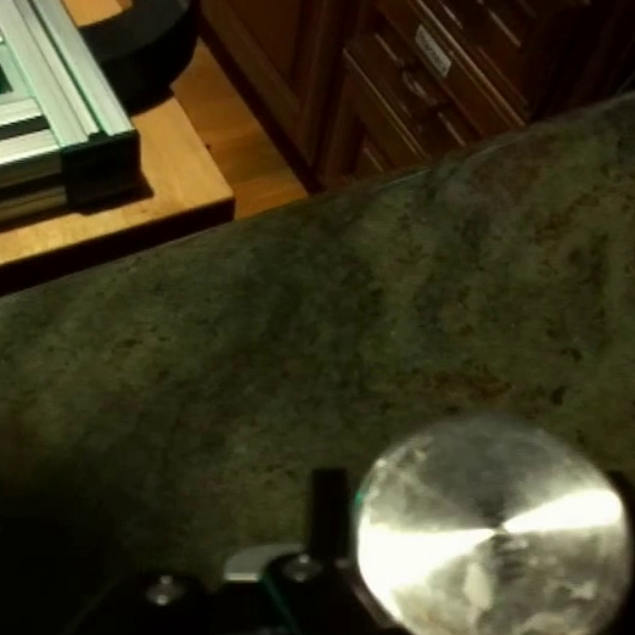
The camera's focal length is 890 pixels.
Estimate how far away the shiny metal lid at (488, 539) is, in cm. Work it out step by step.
Physical span: about 4.5 cm
Opposite edges: (384, 451), (602, 634)
Span in pixels = sqrt((602 - 384)^2 + (634 - 451)^2) = 285 px
Distance = focal length * physical span / span in pixels = 890 * 4.5 / 285 = 14.1 cm
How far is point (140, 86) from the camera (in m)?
0.460
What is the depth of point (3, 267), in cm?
41.7
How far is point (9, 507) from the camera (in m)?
0.314
